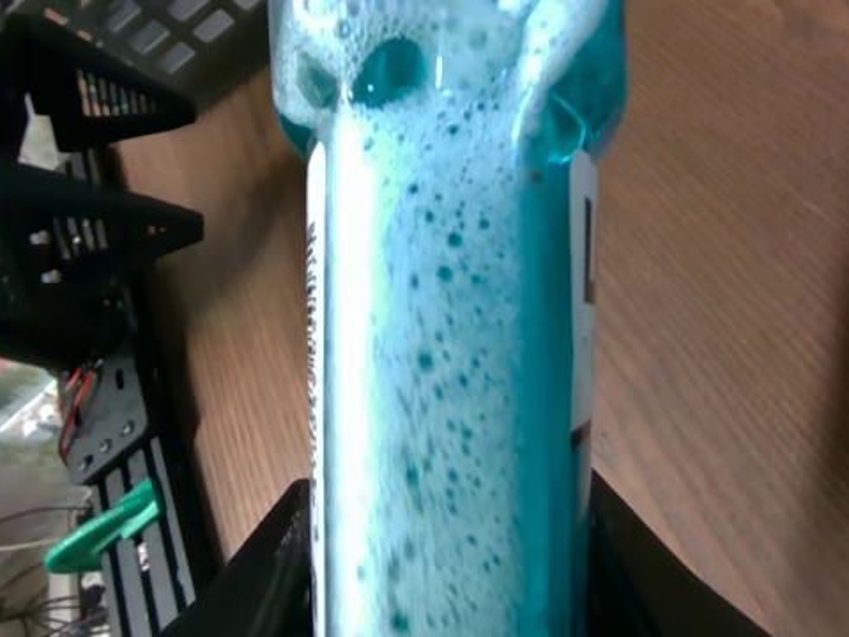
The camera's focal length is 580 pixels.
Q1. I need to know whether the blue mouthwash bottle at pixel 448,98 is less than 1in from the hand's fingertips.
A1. no

